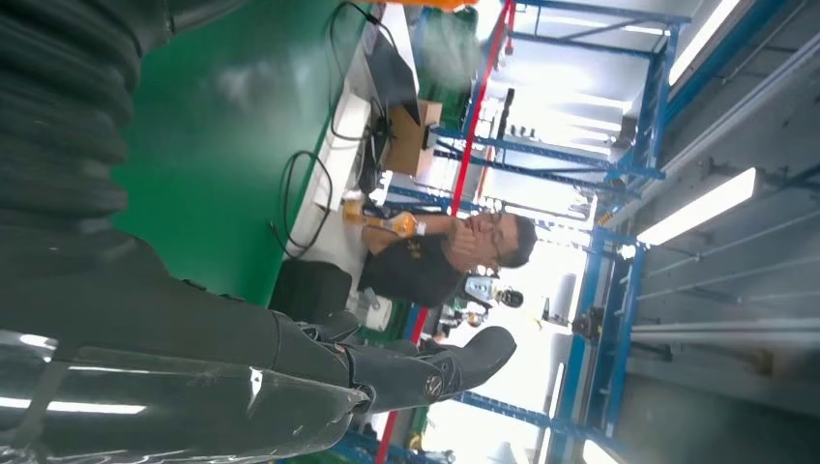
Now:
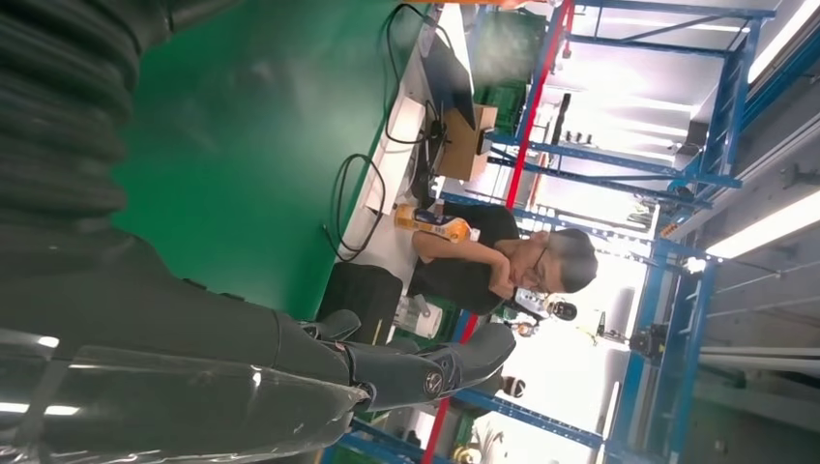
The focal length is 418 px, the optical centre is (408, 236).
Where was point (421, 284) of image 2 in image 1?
[370, 278]
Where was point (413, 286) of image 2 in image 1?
[363, 280]
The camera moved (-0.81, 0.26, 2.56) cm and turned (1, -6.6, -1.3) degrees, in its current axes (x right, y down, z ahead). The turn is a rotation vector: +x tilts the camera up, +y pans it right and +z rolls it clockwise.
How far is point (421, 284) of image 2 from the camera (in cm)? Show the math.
Match in image 1: (370, 278)
Lens distortion: small
Corrected for the turn = (370, 278) rotated by (-1, 6.6, 1.3) degrees = (417, 285)
Parallax in x = 417 - 421 = -4 px, too small to triangulate
Depth by eye ≈ 122.2 cm
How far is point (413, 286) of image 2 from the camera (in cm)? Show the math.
Match in image 1: (363, 280)
Lens distortion: small
Corrected for the turn = (363, 280) rotated by (-1, 6.6, 1.3) degrees = (410, 287)
Parallax in x = 410 - 413 = -3 px, too small to triangulate
Depth by eye ≈ 122.8 cm
